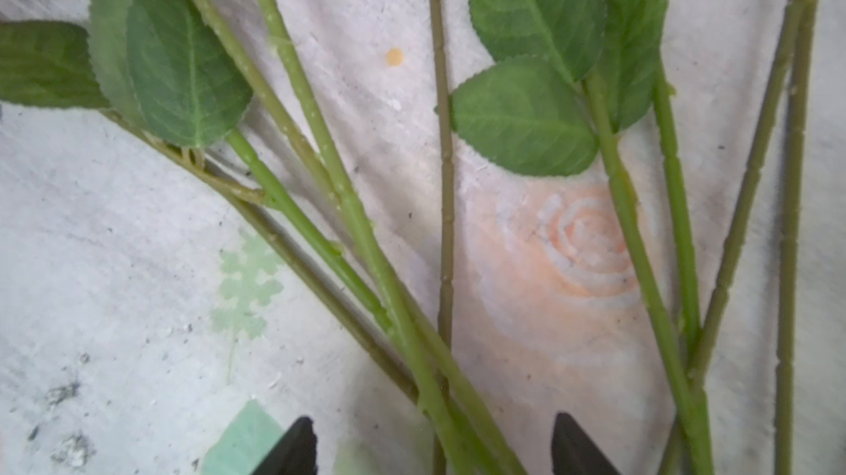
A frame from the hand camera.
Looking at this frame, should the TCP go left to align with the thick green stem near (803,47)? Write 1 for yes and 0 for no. 0
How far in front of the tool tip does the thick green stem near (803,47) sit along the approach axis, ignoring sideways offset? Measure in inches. 3.0 inches
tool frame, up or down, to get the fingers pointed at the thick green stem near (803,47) up
